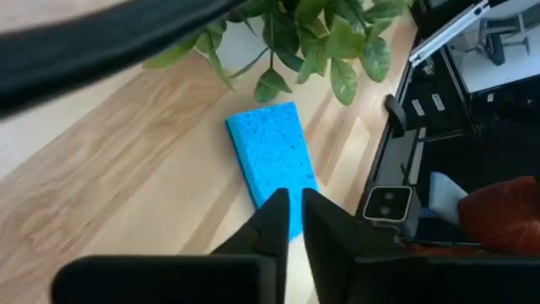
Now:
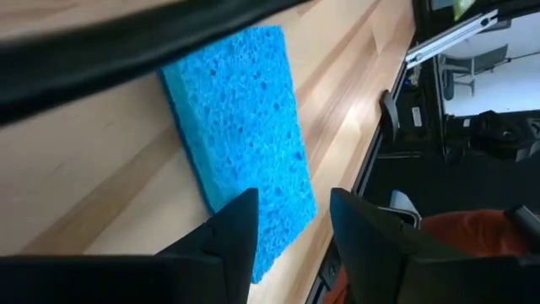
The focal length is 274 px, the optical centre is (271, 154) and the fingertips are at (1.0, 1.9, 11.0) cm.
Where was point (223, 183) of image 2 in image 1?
[262, 189]
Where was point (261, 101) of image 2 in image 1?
[283, 144]
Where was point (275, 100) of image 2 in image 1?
[291, 143]
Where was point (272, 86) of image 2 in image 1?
[289, 135]
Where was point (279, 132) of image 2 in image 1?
[295, 161]
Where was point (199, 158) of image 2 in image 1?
[249, 176]
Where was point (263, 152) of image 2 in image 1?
[285, 172]
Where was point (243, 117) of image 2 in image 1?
[272, 153]
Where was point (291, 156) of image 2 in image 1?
[304, 176]
